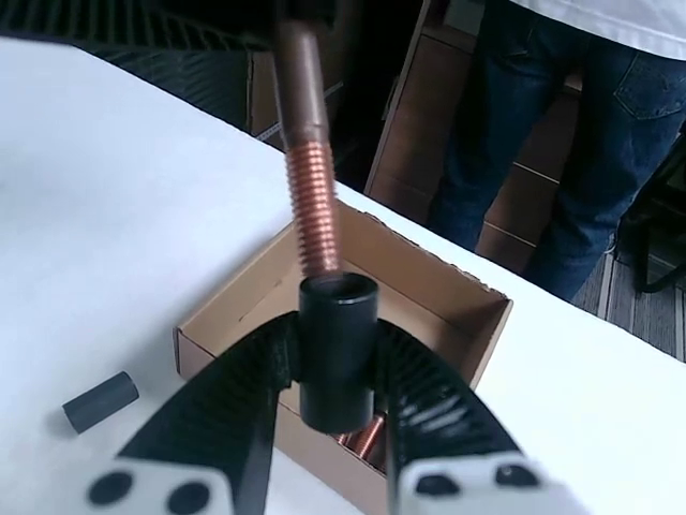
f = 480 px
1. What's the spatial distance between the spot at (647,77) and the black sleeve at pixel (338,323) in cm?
81.0 centimeters
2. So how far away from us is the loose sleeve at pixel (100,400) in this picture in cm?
26.1 centimeters
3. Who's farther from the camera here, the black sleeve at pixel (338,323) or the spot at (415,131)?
the spot at (415,131)
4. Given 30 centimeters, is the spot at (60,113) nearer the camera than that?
nope
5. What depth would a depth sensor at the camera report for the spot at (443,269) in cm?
34.4 centimeters
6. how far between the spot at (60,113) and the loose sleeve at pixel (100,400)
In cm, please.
29.1 centimeters
